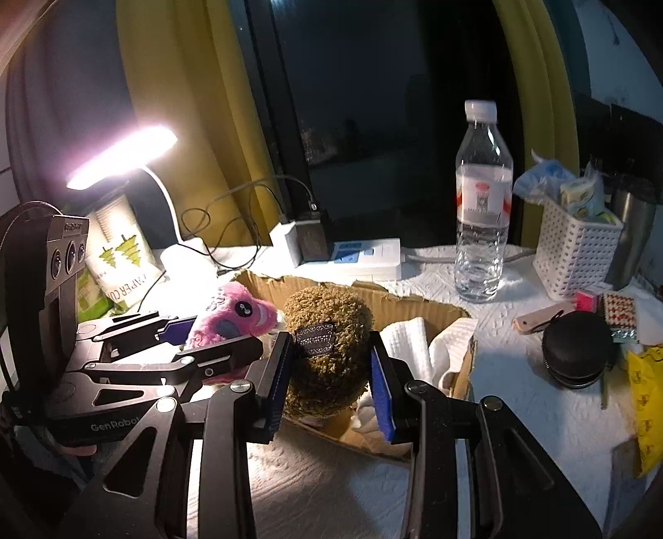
Operator: Which of the brown curly plush toy at (x=327, y=357) or the lit desk lamp at (x=124, y=158) is the shorter distance from the camera? Answer in a sentence.
Robot: Looking at the brown curly plush toy at (x=327, y=357) and the lit desk lamp at (x=124, y=158), what sits nearer the lens is the brown curly plush toy.
Operator: What's the front-to-back distance from the pink plush at (x=236, y=311) to the surface at (x=397, y=314), relative to the camera, in inches? Answer in a sentence.
Robot: Depth-wise, the surface at (x=397, y=314) exceeds the pink plush at (x=236, y=311) by 2.6 inches.
Operator: Camera distance of the white textured cloth at (x=332, y=489), in inches? Answer in a sentence.
Robot: From the lens, the white textured cloth at (x=332, y=489) is about 5.8 inches away.
